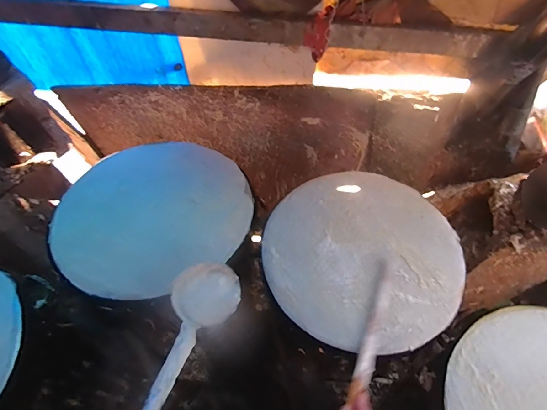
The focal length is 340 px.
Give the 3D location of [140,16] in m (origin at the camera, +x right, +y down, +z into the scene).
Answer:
(-0.265, -0.380, 0.717)

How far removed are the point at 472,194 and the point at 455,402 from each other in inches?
18.98

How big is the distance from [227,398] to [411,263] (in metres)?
0.824

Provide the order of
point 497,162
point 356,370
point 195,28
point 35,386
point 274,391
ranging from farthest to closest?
point 274,391, point 497,162, point 195,28, point 35,386, point 356,370

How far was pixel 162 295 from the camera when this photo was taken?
60.8cm

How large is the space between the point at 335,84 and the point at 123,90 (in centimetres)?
54.9

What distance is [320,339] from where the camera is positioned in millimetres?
557

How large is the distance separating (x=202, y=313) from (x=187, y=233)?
0.612ft

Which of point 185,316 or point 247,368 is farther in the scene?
point 247,368

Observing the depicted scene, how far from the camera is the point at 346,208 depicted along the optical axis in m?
0.684

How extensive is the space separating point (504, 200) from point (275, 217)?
534mm

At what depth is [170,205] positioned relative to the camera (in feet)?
2.346

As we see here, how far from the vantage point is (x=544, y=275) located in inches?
30.29

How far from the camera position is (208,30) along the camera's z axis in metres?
0.726

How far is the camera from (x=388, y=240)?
63.4 centimetres

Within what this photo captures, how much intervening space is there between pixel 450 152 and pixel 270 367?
85.9 centimetres

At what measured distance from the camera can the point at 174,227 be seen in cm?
68.5

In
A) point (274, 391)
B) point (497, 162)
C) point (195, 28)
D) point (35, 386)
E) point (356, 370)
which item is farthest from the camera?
point (274, 391)

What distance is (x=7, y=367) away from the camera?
539 millimetres

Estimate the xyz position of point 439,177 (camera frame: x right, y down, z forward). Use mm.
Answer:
(527, -86, 1033)

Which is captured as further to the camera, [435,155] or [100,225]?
[435,155]

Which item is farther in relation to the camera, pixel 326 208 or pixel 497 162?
pixel 497 162

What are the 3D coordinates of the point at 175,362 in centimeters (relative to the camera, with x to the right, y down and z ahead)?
(-12.8, 20.8, 46.5)
